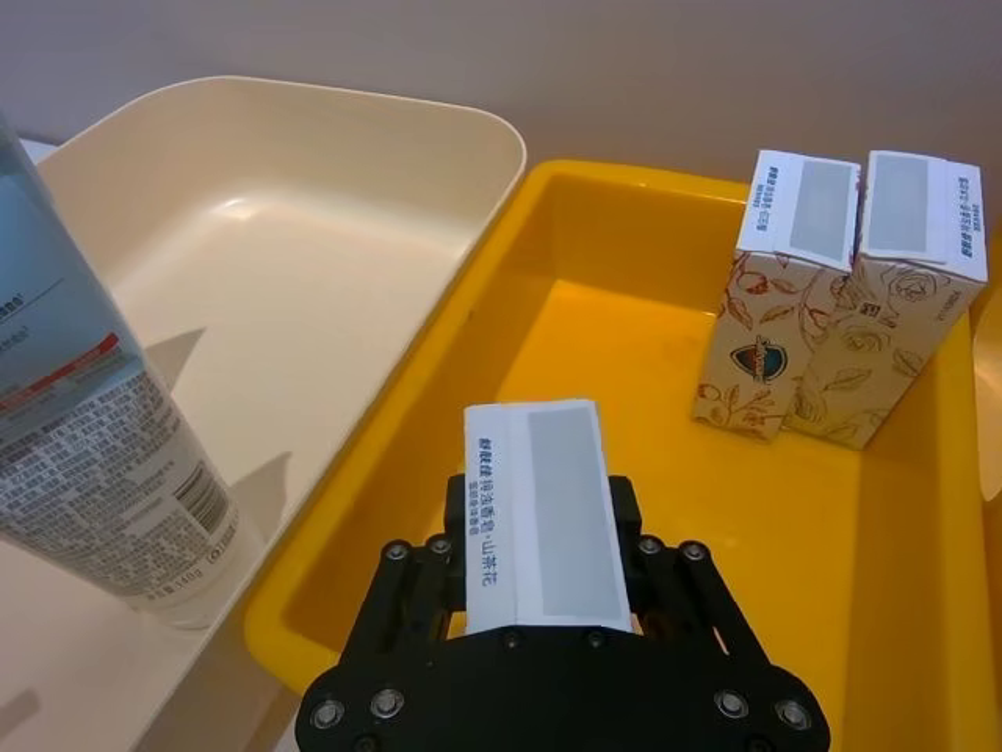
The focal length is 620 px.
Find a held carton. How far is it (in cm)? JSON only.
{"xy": [533, 472], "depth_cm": 14.9}
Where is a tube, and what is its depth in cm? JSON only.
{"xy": [79, 425], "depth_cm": 16.5}
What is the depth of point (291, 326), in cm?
33.7
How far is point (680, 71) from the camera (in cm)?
26.2
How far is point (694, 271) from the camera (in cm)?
29.5
